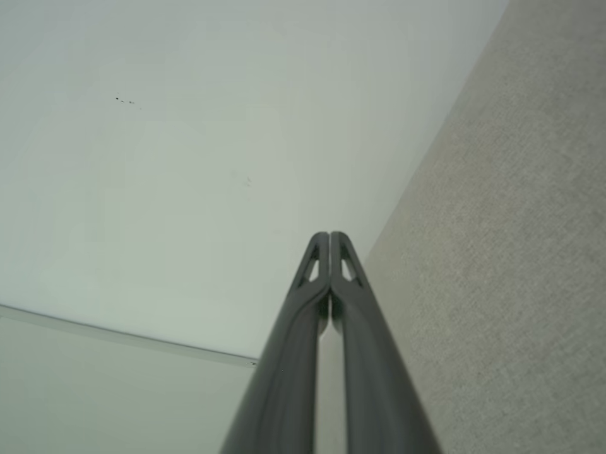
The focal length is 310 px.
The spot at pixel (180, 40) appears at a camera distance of 51.3 cm.
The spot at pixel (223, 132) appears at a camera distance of 59.2 cm.
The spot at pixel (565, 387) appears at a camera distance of 14.1 cm.
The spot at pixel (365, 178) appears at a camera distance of 62.8 cm.
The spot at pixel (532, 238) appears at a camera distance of 17.9 cm.
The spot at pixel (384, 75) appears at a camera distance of 51.6 cm.
